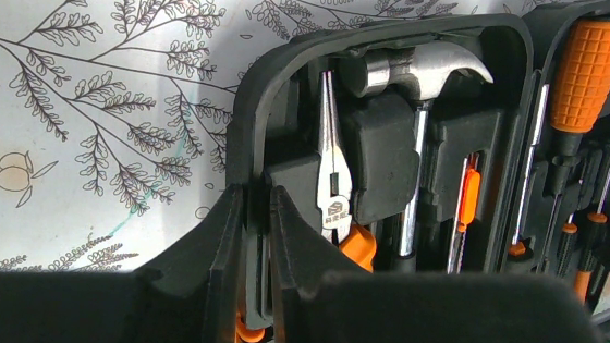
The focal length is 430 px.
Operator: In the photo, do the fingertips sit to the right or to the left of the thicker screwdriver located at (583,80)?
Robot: left
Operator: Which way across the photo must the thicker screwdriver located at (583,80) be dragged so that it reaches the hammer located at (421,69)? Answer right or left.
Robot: left
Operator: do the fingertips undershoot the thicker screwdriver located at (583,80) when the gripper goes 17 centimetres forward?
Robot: No
